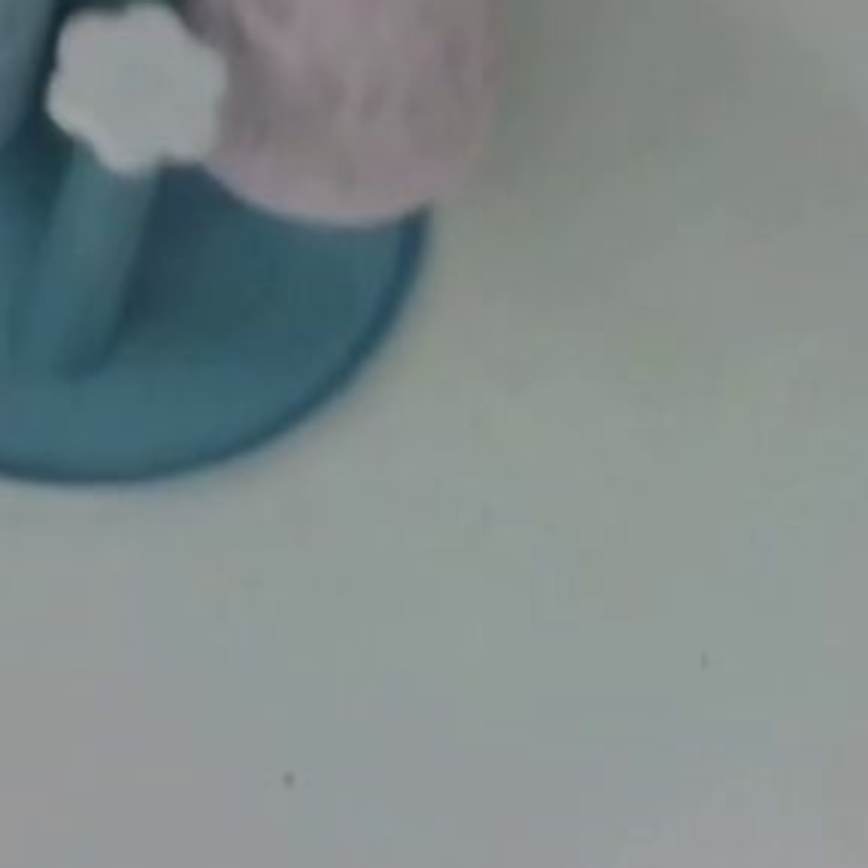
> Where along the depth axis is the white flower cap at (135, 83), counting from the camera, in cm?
I'd say 33.1cm.
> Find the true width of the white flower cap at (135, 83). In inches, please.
1.2in or so.
